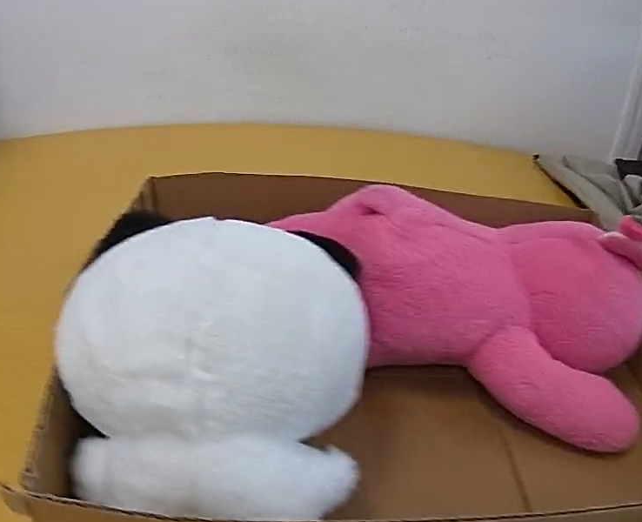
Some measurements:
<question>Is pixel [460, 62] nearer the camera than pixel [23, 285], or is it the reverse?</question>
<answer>pixel [23, 285]</answer>
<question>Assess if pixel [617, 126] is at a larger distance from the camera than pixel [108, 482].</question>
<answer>yes</answer>
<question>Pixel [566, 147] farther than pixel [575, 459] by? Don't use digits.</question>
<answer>six hundred seventy-four millimetres</answer>
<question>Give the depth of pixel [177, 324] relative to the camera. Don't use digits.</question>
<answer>two hundred sixteen millimetres</answer>
